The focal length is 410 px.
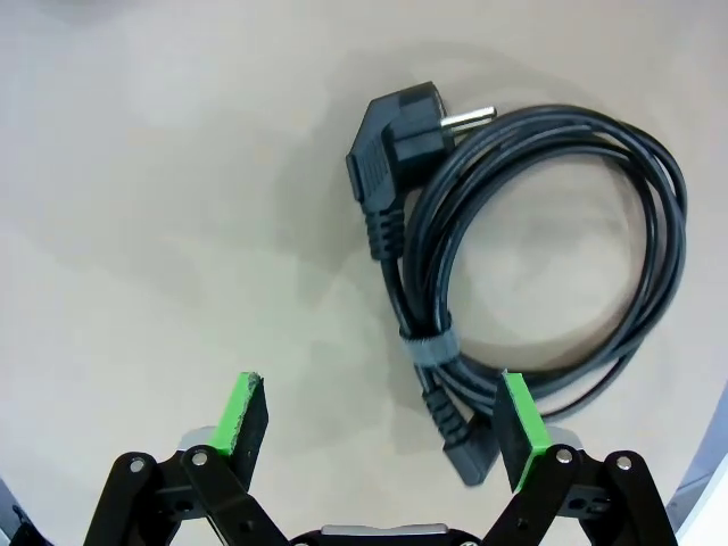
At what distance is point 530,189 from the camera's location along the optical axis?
0.540ft

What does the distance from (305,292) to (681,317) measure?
21.0 cm

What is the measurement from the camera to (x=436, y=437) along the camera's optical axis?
206 mm

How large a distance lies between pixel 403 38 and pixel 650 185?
5.29 inches

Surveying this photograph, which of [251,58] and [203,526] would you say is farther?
[203,526]

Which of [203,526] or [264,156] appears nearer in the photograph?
[264,156]

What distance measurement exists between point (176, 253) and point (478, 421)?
158 mm

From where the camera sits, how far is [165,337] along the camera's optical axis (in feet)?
0.593

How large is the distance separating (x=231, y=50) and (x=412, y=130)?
81 millimetres

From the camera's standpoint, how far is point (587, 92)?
0.493 ft

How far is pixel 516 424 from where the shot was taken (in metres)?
0.109

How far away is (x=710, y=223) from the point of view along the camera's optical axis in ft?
0.563

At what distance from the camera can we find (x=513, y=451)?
0.359 feet

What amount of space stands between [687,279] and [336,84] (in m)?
0.208

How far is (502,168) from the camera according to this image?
146mm

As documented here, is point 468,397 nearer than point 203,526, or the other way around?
point 468,397

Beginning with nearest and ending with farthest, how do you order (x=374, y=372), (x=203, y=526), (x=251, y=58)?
1. (x=251, y=58)
2. (x=374, y=372)
3. (x=203, y=526)

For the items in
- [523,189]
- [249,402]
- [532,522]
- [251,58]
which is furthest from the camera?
[523,189]

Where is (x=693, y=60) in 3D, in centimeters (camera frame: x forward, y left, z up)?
(14.2, -16.9, 11.5)

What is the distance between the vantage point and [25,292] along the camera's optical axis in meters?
0.170

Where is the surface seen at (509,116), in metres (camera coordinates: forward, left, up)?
(0.140, -0.053, 0.062)

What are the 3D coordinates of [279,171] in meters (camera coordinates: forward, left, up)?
(0.159, 0.035, 0.044)

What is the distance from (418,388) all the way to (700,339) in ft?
0.603
